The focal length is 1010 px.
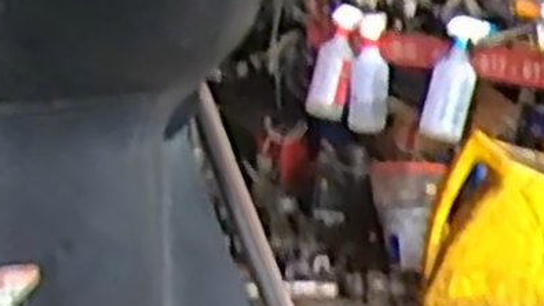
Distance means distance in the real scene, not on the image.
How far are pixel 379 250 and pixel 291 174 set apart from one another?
508mm

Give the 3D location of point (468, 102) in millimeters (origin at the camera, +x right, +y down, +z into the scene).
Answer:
(374, -96, 1906)

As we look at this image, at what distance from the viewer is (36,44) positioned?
44.4 centimetres

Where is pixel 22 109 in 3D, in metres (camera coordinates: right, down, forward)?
(-0.113, -0.020, 0.459)

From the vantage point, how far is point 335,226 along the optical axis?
6.806 feet

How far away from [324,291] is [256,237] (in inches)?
46.02

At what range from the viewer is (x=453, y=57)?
6.188 ft

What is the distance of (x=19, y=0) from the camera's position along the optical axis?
419 millimetres

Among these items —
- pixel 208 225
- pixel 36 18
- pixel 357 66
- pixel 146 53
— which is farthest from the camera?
pixel 357 66

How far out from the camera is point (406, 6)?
2058 mm

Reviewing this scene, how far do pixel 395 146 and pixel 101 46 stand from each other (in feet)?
5.70

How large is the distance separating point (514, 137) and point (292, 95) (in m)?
0.56

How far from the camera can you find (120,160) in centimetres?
50.7

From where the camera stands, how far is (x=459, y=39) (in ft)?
6.24

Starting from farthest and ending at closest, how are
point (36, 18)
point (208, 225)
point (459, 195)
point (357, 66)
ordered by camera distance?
point (357, 66) → point (459, 195) → point (208, 225) → point (36, 18)

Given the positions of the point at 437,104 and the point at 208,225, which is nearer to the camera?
the point at 208,225

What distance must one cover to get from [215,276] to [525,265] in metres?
1.05

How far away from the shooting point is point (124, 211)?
0.52 m

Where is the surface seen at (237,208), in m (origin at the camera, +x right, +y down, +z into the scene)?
(-0.024, 0.039, 0.702)

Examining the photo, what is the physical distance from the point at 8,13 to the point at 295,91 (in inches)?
76.33

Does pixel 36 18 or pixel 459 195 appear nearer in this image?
pixel 36 18

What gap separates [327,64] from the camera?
84.33 inches

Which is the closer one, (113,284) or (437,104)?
(113,284)
